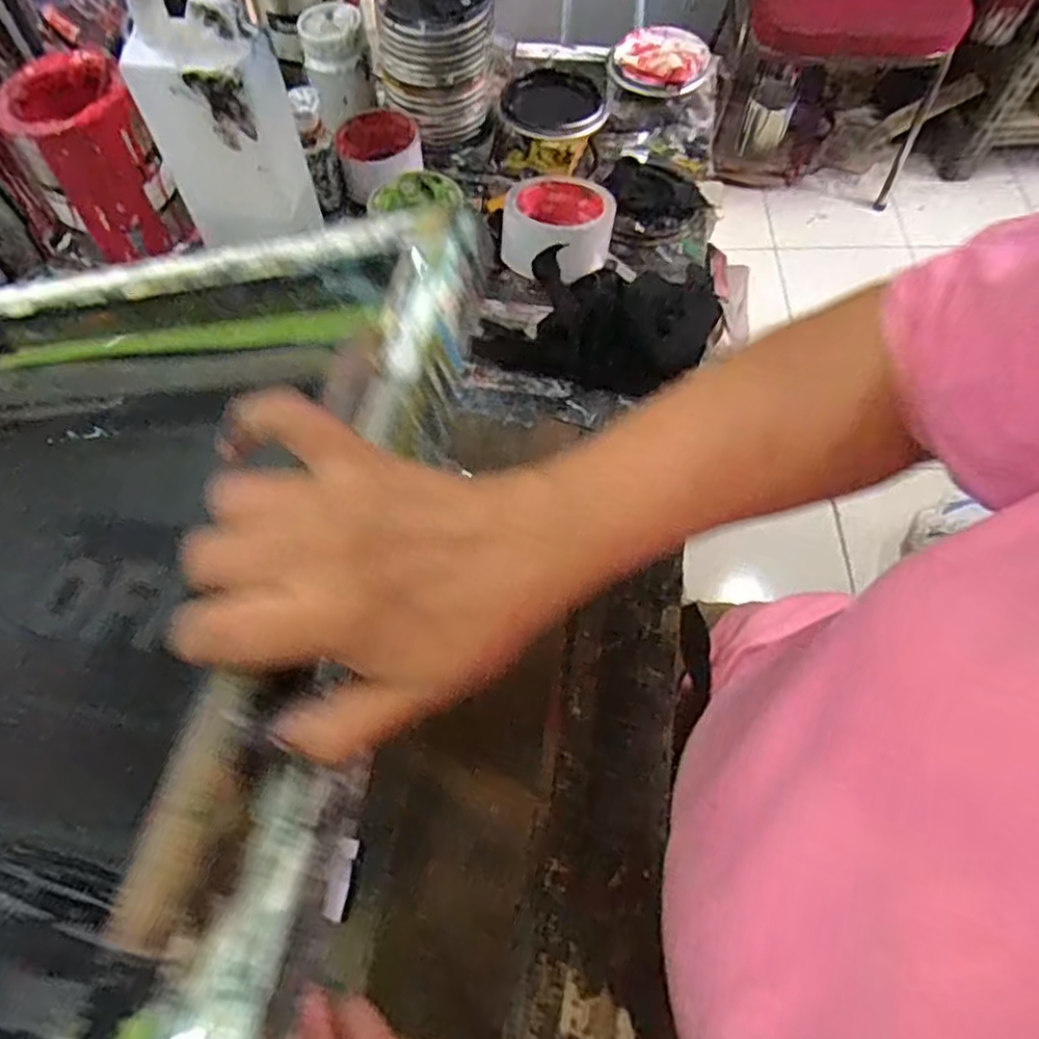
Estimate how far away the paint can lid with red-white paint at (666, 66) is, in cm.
75.6
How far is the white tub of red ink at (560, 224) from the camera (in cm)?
61.7
